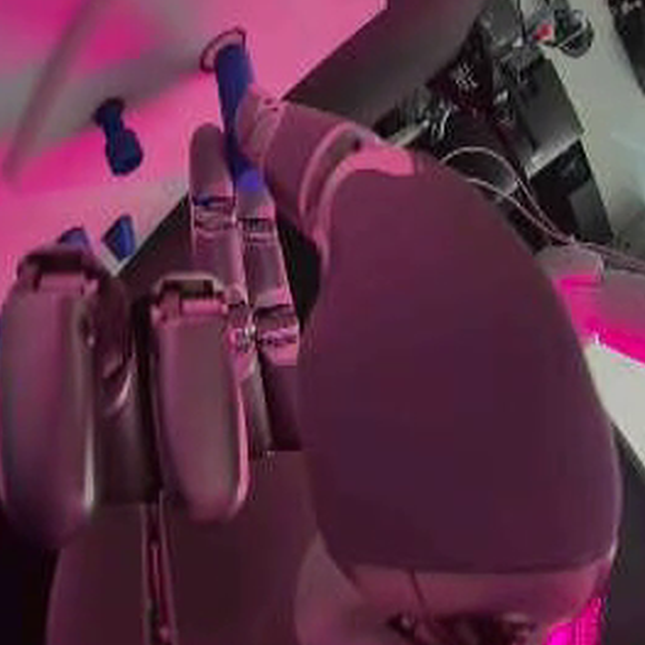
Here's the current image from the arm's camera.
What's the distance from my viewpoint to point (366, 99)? 0.363 meters.
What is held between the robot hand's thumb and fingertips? a blue peg-like object
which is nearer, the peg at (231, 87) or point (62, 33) Point (62, 33).
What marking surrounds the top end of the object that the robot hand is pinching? a dark ring
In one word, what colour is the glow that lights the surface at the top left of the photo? pink
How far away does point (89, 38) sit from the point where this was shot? 0.064 meters.
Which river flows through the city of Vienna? the Danube
